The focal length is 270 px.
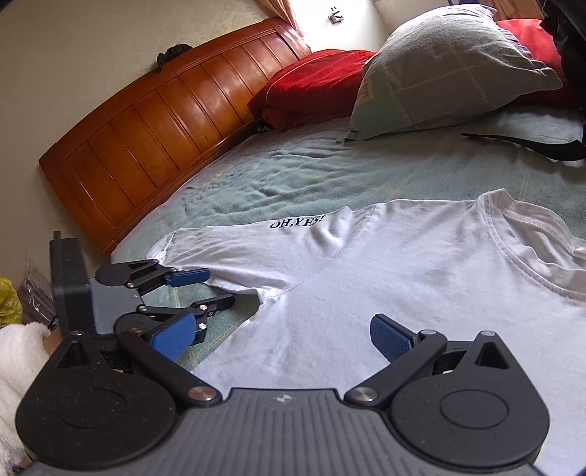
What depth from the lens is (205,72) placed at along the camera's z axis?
1.050 meters

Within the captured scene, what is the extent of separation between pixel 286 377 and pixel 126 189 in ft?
3.607

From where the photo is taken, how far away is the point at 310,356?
0.197m

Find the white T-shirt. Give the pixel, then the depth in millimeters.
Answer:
[384,278], 218 millimeters

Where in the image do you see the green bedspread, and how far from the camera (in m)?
(293, 175), 0.522 m

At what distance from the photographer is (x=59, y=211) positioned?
0.938 meters

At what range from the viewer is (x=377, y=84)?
448 mm

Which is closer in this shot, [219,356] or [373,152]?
[219,356]

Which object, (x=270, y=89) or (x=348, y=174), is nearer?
(x=348, y=174)

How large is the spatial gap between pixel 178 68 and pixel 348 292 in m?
1.293

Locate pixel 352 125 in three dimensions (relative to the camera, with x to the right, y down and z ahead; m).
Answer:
(0.147, -0.271, 0.526)

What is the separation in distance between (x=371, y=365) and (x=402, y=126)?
0.431 m

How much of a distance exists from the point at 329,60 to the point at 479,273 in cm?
100.7

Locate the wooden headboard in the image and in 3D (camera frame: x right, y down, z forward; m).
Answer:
[154, 139], at (-0.554, -0.482, 1.011)

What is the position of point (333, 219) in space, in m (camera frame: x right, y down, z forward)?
(0.061, -0.039, 0.325)

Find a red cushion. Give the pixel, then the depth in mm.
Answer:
(314, 88), 719 mm

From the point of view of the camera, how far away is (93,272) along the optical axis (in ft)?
3.603

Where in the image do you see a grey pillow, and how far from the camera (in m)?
(449,73), 0.315 m

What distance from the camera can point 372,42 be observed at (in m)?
1.646

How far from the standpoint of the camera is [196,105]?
41.86 inches

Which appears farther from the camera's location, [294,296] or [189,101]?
[189,101]

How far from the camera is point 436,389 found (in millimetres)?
54
